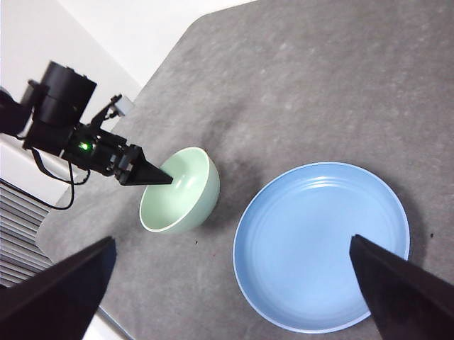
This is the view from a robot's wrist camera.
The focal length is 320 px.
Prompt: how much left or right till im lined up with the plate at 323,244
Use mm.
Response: 103 right

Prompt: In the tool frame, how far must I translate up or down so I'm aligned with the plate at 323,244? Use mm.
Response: 142 down

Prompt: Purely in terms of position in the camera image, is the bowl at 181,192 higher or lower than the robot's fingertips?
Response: higher

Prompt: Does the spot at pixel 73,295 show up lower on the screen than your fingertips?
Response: yes

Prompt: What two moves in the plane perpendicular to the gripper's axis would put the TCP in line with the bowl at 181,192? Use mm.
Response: 83 left, 150 down

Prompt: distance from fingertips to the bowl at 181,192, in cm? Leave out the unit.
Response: 40.1

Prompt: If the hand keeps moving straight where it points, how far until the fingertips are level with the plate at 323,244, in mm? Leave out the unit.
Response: 206

